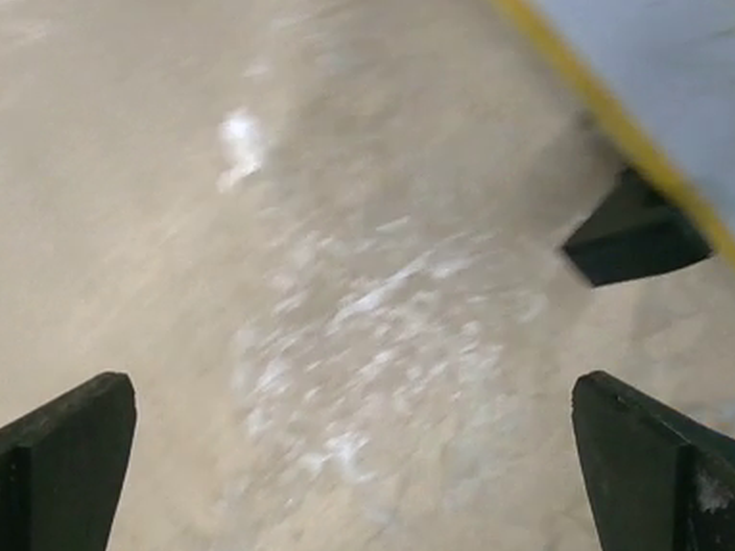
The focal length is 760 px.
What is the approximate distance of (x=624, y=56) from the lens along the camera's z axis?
0.442 feet

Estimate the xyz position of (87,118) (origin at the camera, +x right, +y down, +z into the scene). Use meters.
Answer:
(-0.070, -0.039, 0.189)

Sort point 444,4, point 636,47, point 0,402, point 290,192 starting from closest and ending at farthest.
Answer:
point 636,47 < point 444,4 < point 290,192 < point 0,402

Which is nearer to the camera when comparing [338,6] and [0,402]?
[338,6]

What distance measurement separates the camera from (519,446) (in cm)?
22.1

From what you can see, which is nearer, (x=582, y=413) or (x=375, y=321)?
(x=582, y=413)

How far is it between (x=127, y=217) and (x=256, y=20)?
63 millimetres

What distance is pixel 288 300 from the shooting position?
0.676 ft

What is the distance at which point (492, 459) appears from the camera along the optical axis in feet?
0.734

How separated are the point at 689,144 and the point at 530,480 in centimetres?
12.1

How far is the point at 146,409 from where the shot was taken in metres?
0.229

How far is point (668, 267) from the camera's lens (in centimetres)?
15.2

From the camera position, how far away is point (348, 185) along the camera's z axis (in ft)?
0.622

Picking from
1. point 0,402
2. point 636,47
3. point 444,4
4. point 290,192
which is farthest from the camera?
point 0,402

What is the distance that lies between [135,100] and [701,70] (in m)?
0.127

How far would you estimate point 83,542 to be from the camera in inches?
4.71

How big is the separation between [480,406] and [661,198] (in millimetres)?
87

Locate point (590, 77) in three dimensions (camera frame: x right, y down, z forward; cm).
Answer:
(4.1, -3.6, 14.1)

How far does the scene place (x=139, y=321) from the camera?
8.45 inches

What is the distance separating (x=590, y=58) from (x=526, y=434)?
117 millimetres

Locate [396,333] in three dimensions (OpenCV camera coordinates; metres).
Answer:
(0.008, 0.016, 0.207)

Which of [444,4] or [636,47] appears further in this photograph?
[444,4]
